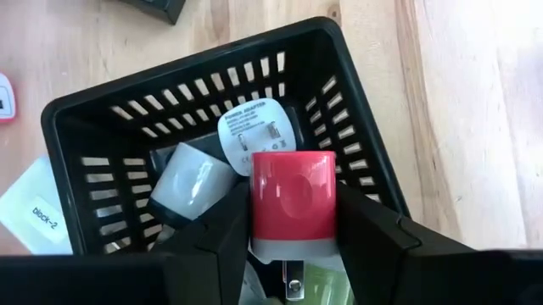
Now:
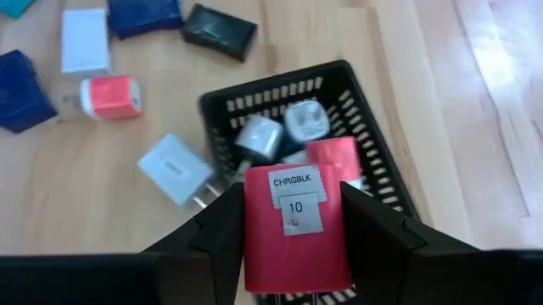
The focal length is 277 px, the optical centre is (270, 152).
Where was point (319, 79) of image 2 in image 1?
[283, 55]
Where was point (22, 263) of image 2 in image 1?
on the gripper
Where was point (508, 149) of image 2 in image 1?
out of view
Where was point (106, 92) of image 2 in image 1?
out of view
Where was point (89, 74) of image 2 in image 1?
out of view
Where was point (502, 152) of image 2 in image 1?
out of view
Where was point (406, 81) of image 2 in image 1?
[446, 44]
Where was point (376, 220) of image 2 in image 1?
on the gripper
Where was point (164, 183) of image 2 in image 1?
[31, 243]
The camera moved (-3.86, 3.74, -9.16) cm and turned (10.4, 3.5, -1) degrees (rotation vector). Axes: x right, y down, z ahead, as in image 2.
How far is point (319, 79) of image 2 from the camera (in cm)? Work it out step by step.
Same point in image 1: (283, 55)
Lens distortion: small
Without the rotation = (283, 55) rotated by (-10.4, -3.5, 1) degrees = (267, 109)
Shift in x = 267 - 319 = -52 px
Pixels from centre = 267 - 270 = -3 px
Depth = (focal length * move right - pixels from centre * move ahead) / shift = (277 * (-3.86) - (-3) * (-9.16)) / (-52) = (-1069.22 - 27.48) / (-52) = -1096.7 / (-52) = 21.1 cm
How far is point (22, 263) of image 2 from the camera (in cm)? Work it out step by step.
Same point in image 1: it moves with the camera, so can't triangulate
Depth: about 3.5 cm
